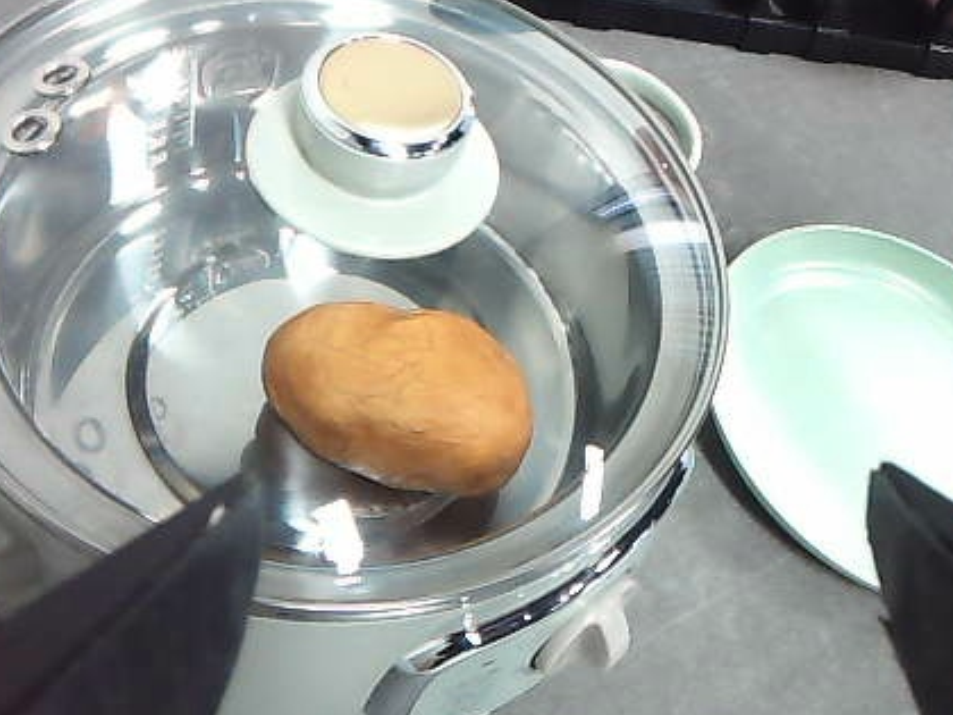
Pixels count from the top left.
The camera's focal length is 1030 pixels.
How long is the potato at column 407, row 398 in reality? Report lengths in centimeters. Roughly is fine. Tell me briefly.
I'd put the potato at column 407, row 398 at 9 cm.
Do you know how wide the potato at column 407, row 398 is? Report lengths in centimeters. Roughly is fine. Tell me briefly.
roughly 6 cm
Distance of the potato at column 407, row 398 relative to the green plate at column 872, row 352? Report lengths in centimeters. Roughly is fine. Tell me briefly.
I'd say 30 cm.
